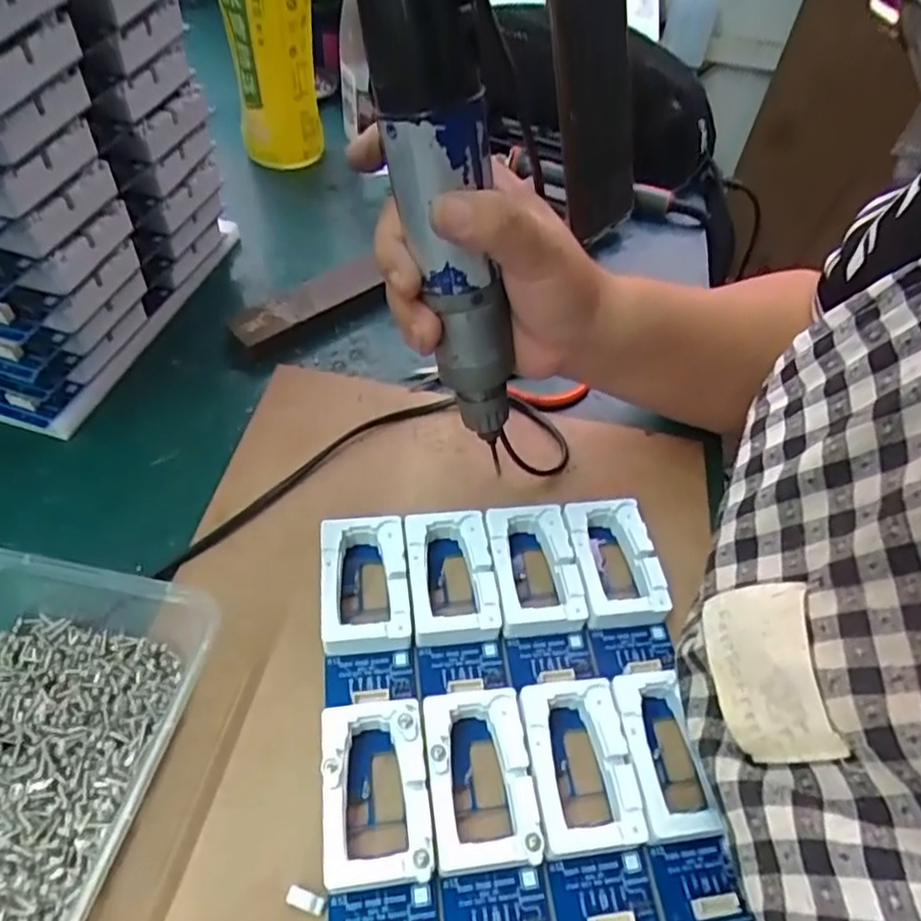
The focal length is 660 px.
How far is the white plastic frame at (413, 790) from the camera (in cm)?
25.7
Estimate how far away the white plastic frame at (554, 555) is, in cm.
32.3
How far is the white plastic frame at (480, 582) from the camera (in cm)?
31.7
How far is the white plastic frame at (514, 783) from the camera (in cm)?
26.3
